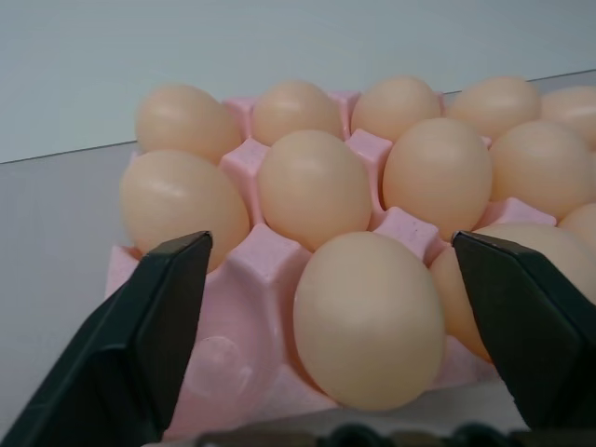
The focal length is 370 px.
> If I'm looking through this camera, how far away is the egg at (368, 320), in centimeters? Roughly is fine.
Roughly 8 cm
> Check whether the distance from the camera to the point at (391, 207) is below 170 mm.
Yes
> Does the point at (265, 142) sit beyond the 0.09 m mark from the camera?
Yes
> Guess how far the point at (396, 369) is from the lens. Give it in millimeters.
Roughly 83 mm
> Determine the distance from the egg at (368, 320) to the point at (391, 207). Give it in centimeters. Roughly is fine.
Roughly 5 cm
